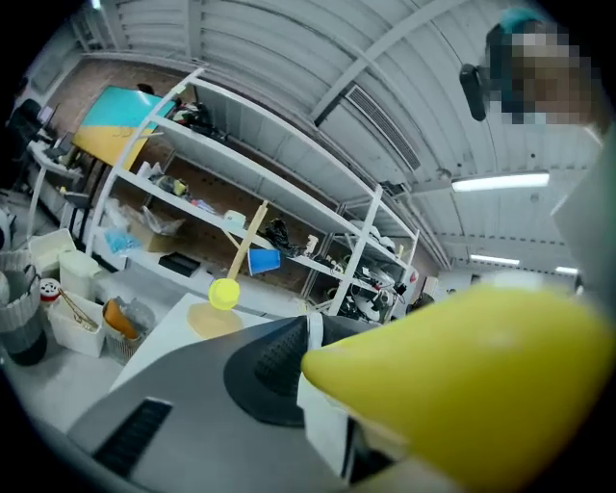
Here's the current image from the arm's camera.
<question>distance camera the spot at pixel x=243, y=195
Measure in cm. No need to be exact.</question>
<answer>Roughly 141 centimetres</answer>
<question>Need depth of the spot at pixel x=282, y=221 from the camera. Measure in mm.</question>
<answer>Roughly 1045 millimetres</answer>
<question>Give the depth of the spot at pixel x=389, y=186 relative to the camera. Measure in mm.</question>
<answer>Roughly 2187 millimetres</answer>
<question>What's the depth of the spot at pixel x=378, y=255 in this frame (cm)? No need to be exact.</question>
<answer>Roughly 176 centimetres</answer>
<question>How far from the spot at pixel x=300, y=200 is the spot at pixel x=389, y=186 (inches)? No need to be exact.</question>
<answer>Roughly 74 inches</answer>
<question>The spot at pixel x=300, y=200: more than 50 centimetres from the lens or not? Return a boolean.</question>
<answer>True</answer>
